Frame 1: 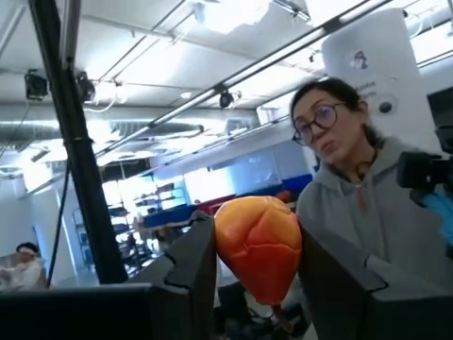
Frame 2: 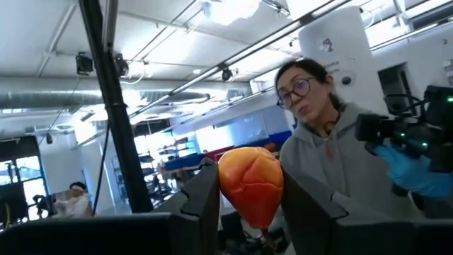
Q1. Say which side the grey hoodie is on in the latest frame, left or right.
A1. right

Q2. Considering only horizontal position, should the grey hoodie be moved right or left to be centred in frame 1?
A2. left

